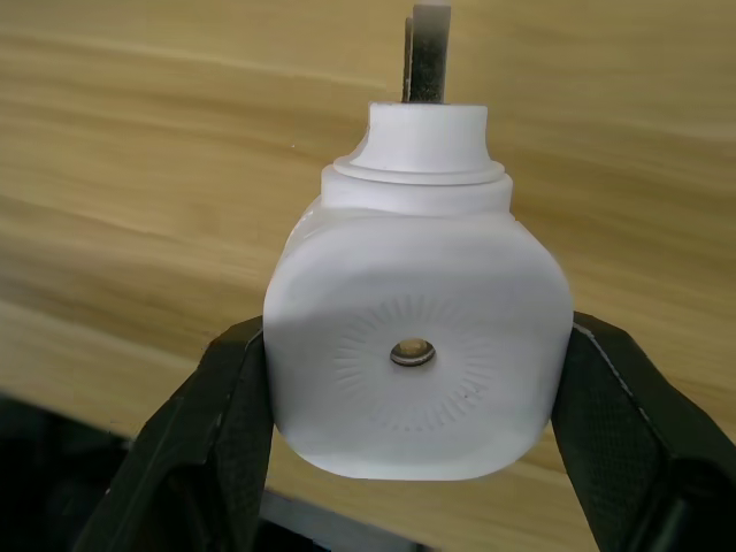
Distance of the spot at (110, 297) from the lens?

About 23.2 cm

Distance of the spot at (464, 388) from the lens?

About 8.3 cm

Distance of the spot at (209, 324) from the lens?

About 22.0 cm

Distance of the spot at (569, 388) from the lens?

About 8.3 cm

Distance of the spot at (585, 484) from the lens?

About 7.5 cm

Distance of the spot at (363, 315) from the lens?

About 7.6 cm

